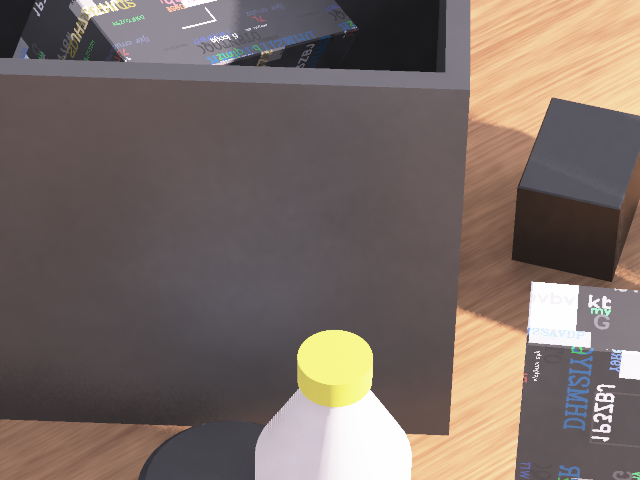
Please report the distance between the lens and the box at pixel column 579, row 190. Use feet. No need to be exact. 5 ft.
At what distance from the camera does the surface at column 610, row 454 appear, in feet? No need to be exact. 4 ft.
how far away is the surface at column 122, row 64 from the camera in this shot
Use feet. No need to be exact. 4 ft.
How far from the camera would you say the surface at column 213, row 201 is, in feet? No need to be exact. 4 ft.
